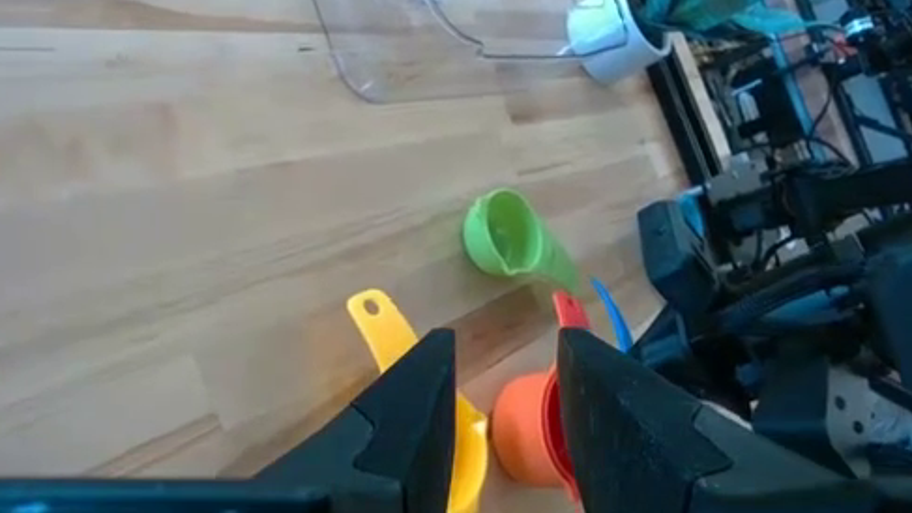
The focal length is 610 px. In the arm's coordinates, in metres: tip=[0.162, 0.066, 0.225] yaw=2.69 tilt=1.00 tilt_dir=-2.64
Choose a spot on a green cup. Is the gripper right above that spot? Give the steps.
Green cup: at (512, 246)
Going straight down, the gripper lands at: (125, 451)
Gap right in the picture ≈ 0.247 m
Gap up in the picture ≈ 0.171 m
Picture right, in the arm's axes = (cos(yaw), sin(yaw)) = (cos(2.69), sin(2.69)) = (-0.900, 0.436)
Picture up, in the arm's axes = (-sin(yaw), cos(yaw)) = (-0.436, -0.900)
Move = gap right * picture right + gap up * picture up = 0.247 * (-0.900, 0.436) + 0.171 * (-0.436, -0.900) = (-0.297, -0.046) m
New position = tip + move = (0.162, 0.066) + (-0.297, -0.046) = (-0.135, 0.020) m
Distance to move = sqrt((-0.297)^2 + (-0.046)^2) = 0.301 m
Lined up (within 0.02 m)? 0.301 >= 0.02, so no
